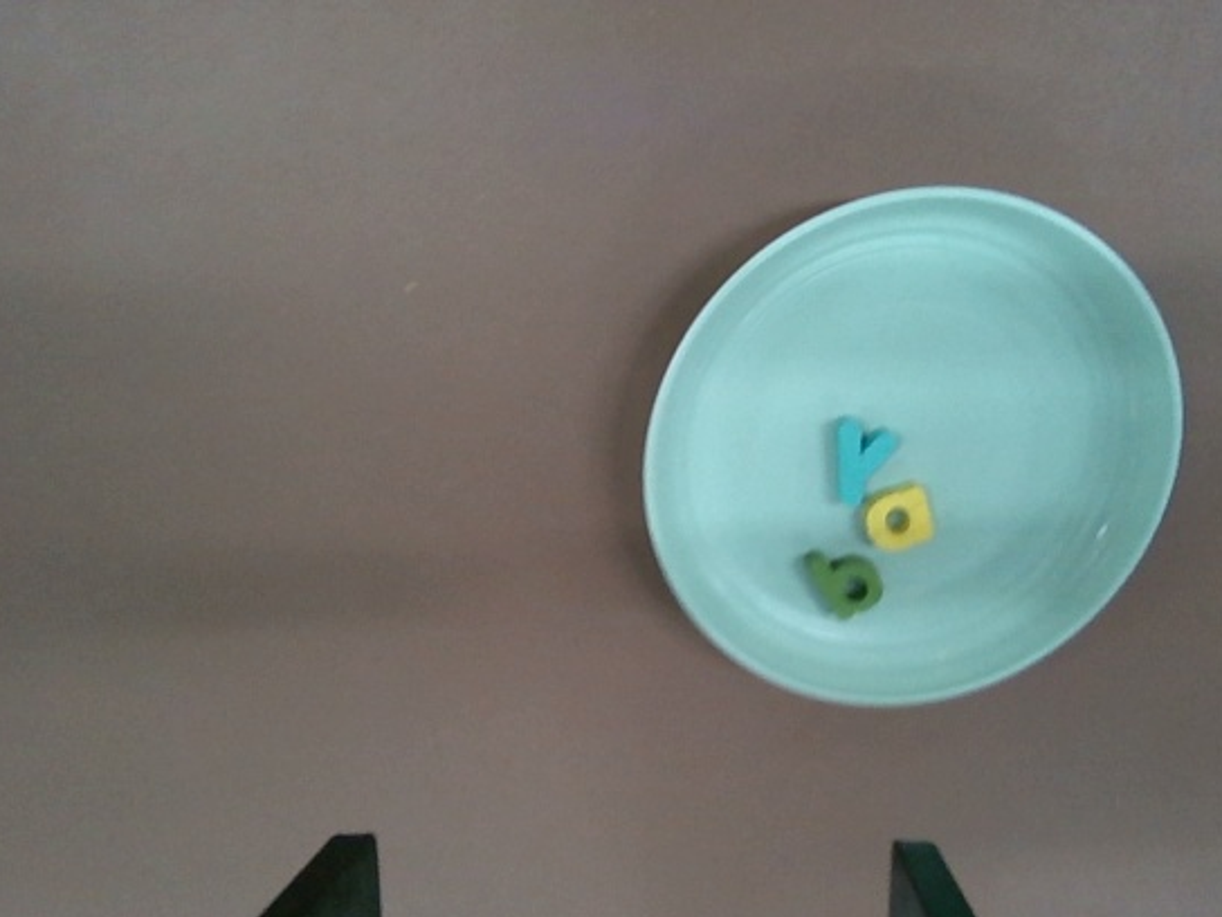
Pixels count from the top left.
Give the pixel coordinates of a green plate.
998,315
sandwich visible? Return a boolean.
false
